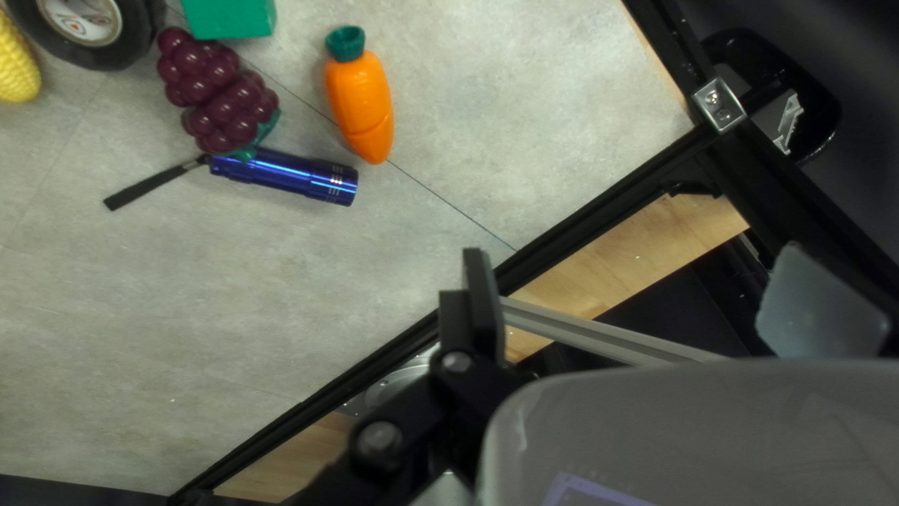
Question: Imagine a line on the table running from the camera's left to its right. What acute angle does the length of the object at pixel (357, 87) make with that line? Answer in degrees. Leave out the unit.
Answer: 82

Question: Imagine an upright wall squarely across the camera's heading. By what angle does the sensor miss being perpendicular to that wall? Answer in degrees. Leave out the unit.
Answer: 47

